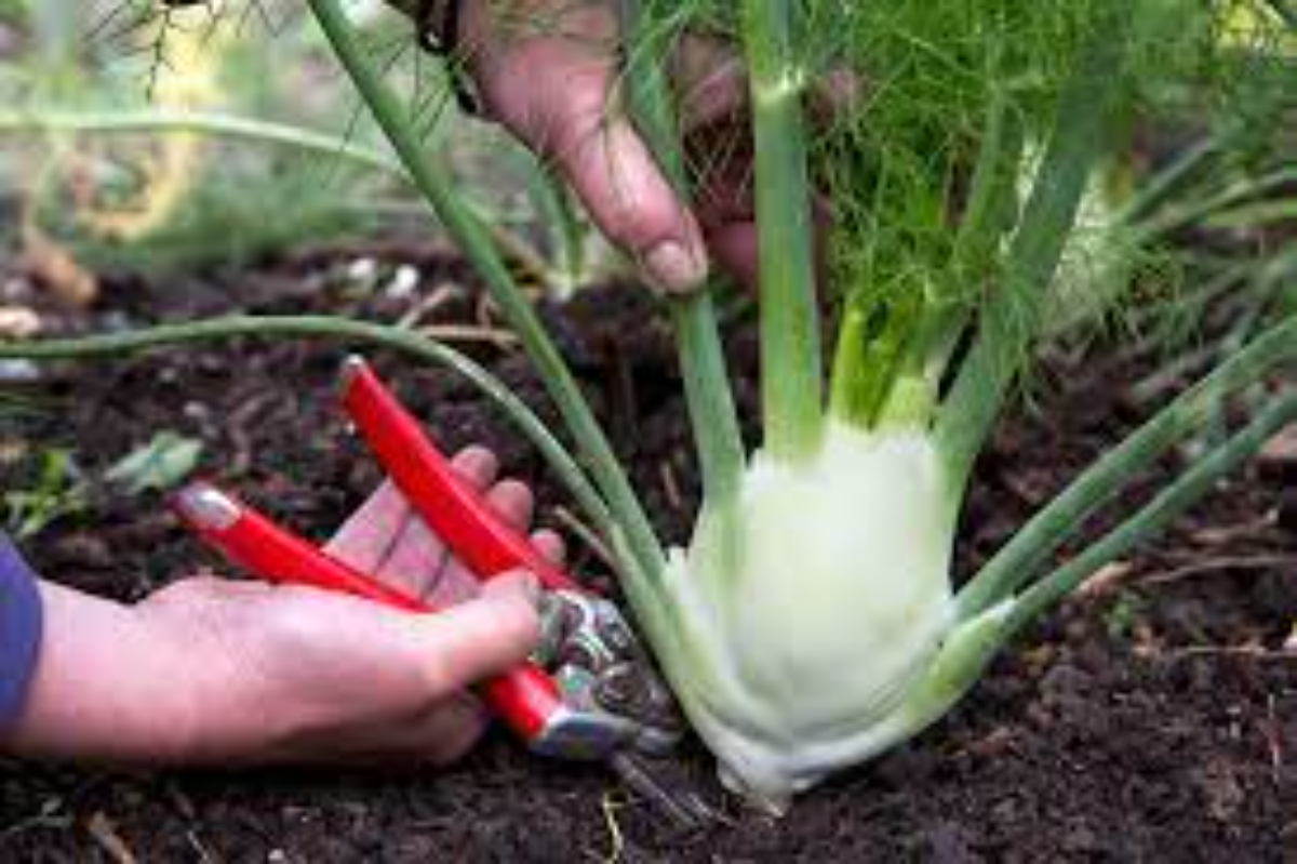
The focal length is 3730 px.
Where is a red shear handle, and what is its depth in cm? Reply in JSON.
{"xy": [332, 575], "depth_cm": 126.6}
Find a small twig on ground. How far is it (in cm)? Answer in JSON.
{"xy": [469, 335], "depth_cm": 158.2}
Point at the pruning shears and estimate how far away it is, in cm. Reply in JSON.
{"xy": [468, 526], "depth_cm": 130.3}
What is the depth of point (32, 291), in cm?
184.1
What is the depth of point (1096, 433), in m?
1.54
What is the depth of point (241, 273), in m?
1.86
